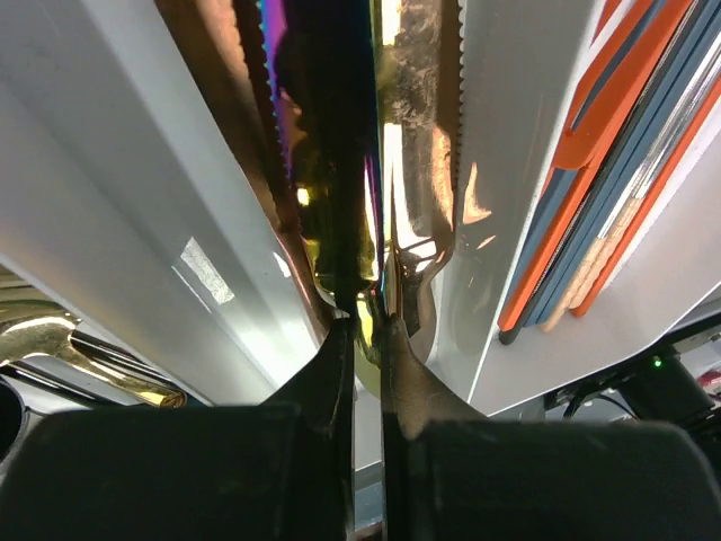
I want to know how far the iridescent serrated knife at [304, 113] is from the camera.
Answer:
8.1 cm.
does the surface at [506, 62] exceed 15 cm in distance from the camera
True or false?
Answer:
False.
what depth is the surface at [521, 364] at
Answer:
23.6 cm.
How far is the surface at [63, 20] from where the picture was taken?
Answer:
6.2 cm.
Less than 6.6 cm between the lens and the surface at [474, 275]? True or false?
Answer:
False.
Report the depth value at the surface at [362, 204].
Answer:
9.9 cm.
